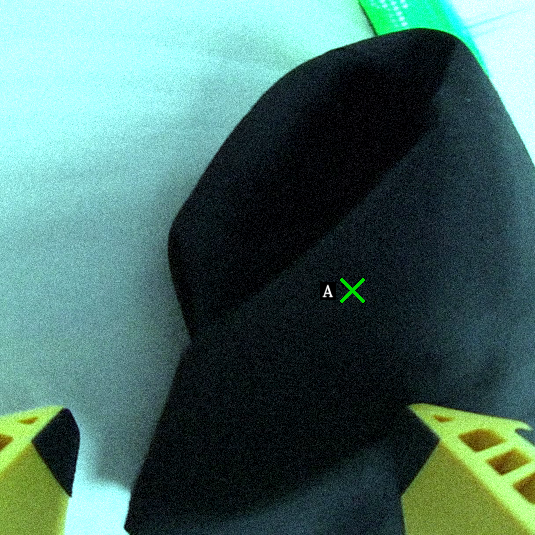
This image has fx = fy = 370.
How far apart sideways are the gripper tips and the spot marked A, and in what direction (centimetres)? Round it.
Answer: 3 centimetres right.
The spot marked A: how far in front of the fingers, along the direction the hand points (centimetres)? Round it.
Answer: 2 centimetres.
